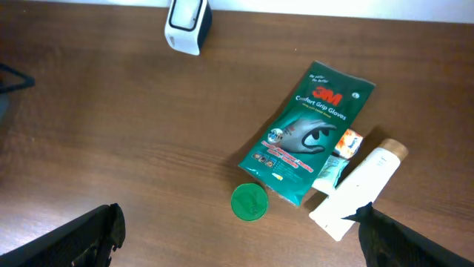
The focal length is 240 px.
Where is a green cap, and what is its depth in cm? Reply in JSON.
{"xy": [249, 199], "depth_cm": 42.1}
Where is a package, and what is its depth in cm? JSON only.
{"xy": [284, 162], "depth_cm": 46.1}
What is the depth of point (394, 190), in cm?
46.4
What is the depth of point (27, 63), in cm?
68.9
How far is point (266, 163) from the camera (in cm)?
46.8
